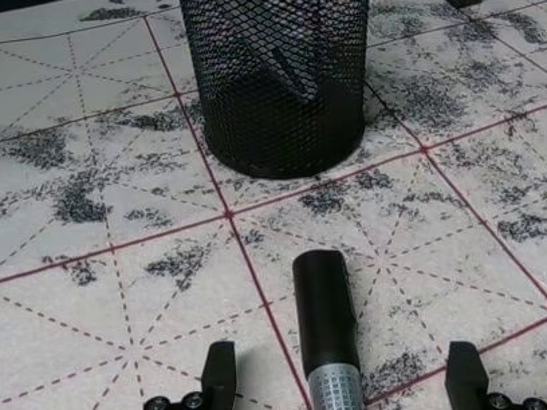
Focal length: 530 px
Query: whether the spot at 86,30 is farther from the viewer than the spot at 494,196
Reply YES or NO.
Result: YES
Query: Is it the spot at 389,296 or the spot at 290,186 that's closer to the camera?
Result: The nearer one is the spot at 389,296.
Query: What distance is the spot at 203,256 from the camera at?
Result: Looks like 227 mm.
